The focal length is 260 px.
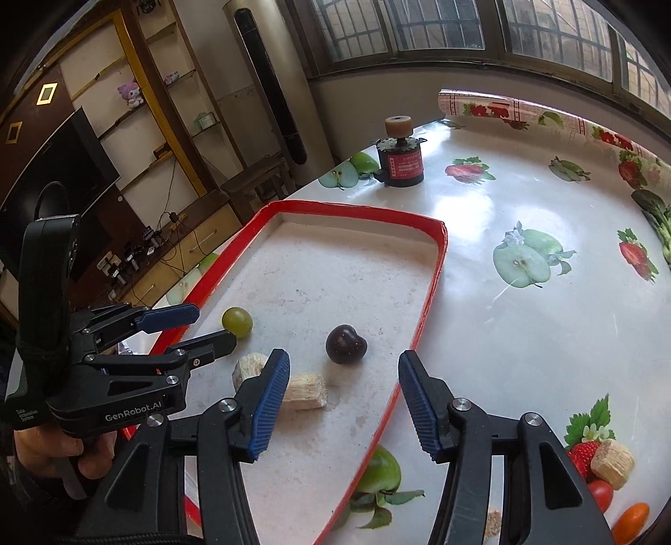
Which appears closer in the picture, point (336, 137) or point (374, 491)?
point (374, 491)

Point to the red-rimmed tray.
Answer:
(432, 277)

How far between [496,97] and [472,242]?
1.109ft

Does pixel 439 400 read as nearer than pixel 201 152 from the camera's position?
Yes

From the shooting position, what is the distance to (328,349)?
17.6cm

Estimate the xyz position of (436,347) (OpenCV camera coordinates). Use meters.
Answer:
(0.068, 0.043, 0.175)

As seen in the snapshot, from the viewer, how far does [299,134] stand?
159.3 cm

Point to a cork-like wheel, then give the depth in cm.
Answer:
(399, 126), 25.7 cm

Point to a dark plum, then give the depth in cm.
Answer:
(346, 345), 16.8 cm

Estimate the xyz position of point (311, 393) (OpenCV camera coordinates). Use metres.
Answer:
(-0.019, 0.066, 0.151)

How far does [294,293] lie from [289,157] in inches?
74.39

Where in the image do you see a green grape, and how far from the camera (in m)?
(237, 322), 0.201 m

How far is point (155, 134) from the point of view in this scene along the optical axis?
1228 millimetres

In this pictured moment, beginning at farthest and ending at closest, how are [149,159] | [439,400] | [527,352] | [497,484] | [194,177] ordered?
1. [194,177]
2. [149,159]
3. [527,352]
4. [497,484]
5. [439,400]

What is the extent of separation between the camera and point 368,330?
0.19 m

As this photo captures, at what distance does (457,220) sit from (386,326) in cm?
14.8

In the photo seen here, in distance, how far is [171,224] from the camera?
1585mm

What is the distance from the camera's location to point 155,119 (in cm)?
114.1

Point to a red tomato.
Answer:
(601,495)

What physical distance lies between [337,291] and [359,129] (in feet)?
6.03

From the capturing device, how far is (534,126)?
1.005 ft

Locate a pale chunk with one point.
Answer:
(612, 463)

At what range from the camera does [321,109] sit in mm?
1707
